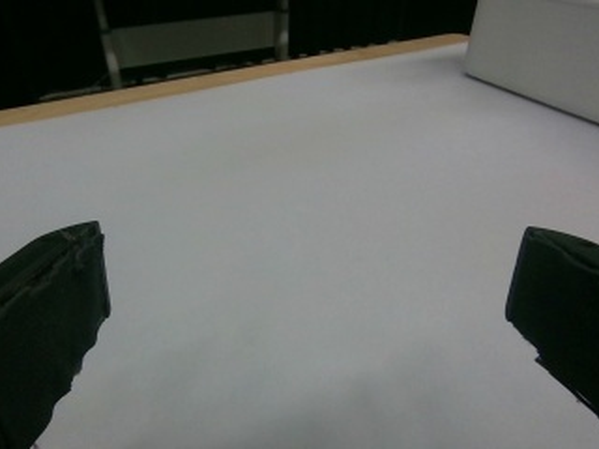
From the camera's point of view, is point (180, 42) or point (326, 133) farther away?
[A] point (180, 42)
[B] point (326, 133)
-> [A]
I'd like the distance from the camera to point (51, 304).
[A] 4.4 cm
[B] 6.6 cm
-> [B]
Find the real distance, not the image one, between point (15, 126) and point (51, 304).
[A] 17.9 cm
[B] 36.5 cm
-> [B]
